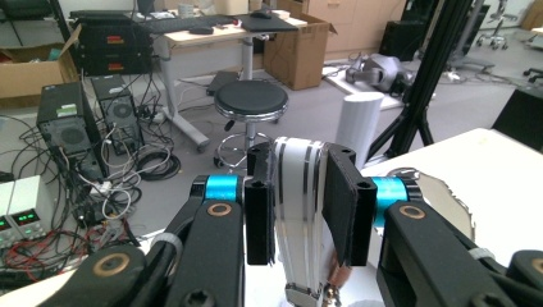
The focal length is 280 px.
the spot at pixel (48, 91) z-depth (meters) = 1.3
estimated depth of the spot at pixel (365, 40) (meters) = 3.1
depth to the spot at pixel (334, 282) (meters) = 0.2
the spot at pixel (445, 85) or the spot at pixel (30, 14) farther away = spot at pixel (445, 85)
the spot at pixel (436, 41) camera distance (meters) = 1.2
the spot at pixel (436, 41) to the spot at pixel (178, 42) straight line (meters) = 1.1
